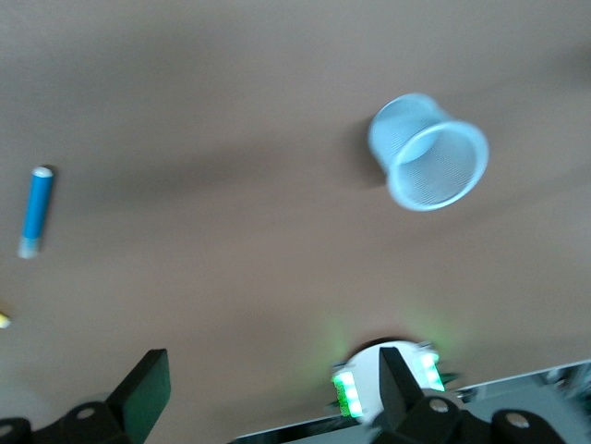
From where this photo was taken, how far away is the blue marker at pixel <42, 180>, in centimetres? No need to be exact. Close to 39 centimetres.
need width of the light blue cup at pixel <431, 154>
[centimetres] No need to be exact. Approximately 9 centimetres.
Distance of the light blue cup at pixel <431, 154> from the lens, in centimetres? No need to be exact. About 41 centimetres from the camera.
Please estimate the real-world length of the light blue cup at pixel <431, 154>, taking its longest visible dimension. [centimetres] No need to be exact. I'd guess 12 centimetres.
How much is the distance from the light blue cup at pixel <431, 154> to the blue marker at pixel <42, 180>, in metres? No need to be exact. 0.44 metres or so.
